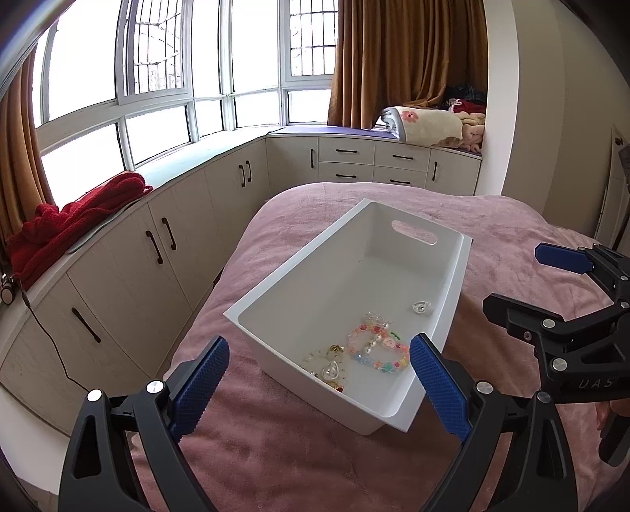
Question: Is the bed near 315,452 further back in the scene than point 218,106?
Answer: no

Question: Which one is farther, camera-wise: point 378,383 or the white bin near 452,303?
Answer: Point 378,383 is the more distant one.

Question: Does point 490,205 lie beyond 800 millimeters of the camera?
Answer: no

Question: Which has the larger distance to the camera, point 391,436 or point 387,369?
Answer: Point 387,369 sits farther back.

